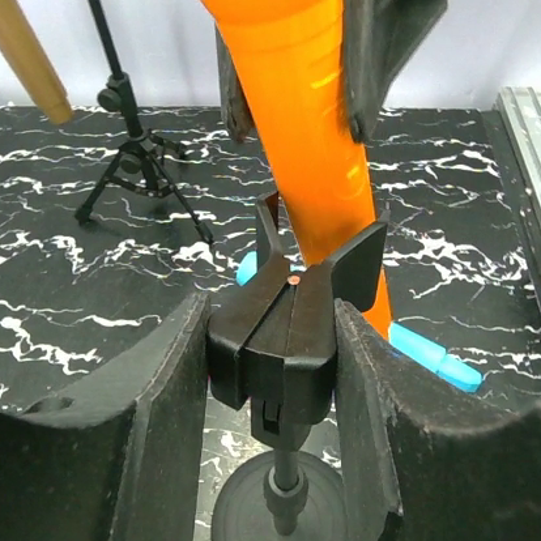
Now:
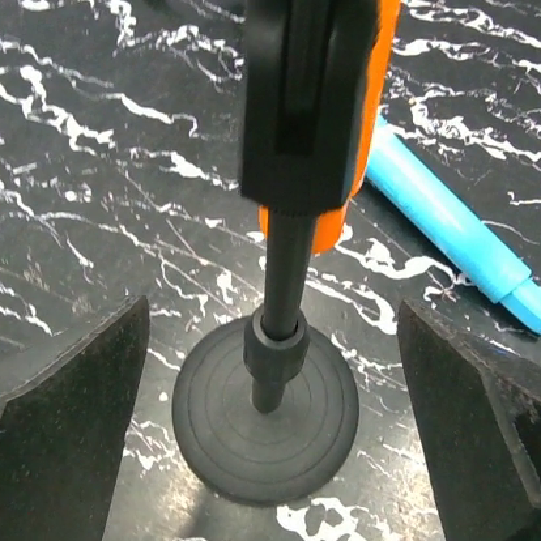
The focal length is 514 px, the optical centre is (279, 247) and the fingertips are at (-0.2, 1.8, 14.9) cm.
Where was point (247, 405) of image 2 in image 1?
[271, 532]
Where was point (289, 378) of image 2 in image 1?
[300, 510]
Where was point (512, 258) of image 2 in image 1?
[429, 343]
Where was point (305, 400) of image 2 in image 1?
[314, 514]
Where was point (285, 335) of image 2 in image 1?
[297, 482]
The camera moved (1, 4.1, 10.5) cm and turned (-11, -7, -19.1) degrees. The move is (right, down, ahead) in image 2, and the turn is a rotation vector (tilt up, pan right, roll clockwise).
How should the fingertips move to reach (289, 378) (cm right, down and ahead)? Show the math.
Same point in image 1: (300, 510)
Lens distortion: too large to triangulate
Estimated depth ≈ 20.2 cm
Right of the camera = (x - centre x) × depth / focal length = (289 - 279) × 20.2 / 514 = 0.4 cm
Down from the camera = (y - centre y) × depth / focal length = (378 - 247) × 20.2 / 514 = 5.1 cm
From the fingertips = (right, down, depth) - fingertips = (0.4, 5.1, 20.2) - (-0.2, 1.8, 14.9) = (0.6, 3.3, 5.3) cm
Between the fingers? no
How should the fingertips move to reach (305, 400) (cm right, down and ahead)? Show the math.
Same point in image 1: (314, 514)
Lens distortion: small
Without the rotation = (314, 514) rotated by (11, 7, 19.1) degrees = (304, 408)
Parallax in y = 408 - 400 = 8 px, too small to triangulate
Estimated depth ≈ 30.8 cm
Right of the camera = (x - centre x) × depth / focal length = (305 - 279) × 30.8 / 514 = 1.6 cm
Down from the camera = (y - centre y) × depth / focal length = (400 - 247) × 30.8 / 514 = 9.2 cm
From the fingertips = (right, down, depth) - fingertips = (1.6, 9.2, 30.8) - (-0.2, 1.8, 14.9) = (1.8, 7.4, 15.9) cm
Between the fingers? no
